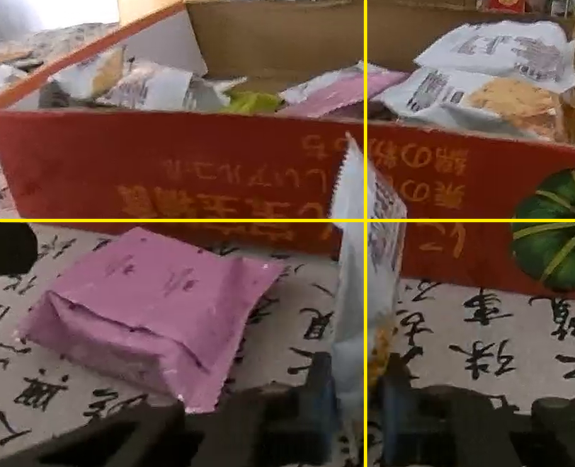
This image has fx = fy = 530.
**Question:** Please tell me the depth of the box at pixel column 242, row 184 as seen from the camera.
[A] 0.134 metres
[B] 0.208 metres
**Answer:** B

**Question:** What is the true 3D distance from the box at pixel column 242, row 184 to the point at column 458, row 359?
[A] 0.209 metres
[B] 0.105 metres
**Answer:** B

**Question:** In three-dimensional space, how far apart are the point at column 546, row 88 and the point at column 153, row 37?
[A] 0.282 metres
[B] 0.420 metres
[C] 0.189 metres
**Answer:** A

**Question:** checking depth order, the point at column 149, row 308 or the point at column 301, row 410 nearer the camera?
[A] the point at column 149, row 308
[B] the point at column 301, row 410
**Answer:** B

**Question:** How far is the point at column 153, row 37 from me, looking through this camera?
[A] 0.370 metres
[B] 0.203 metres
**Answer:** A

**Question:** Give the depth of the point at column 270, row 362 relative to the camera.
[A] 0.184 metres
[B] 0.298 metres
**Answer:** A

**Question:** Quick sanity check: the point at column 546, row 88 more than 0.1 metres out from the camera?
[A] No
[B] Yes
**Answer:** B

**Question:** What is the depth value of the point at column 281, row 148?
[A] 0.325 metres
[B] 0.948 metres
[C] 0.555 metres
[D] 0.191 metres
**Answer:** D

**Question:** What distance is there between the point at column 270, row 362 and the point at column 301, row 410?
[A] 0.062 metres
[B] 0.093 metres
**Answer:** B

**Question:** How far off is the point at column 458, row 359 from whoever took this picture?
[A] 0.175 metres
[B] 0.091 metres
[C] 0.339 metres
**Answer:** A

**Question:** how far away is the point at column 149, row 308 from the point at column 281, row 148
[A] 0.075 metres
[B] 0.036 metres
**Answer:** A

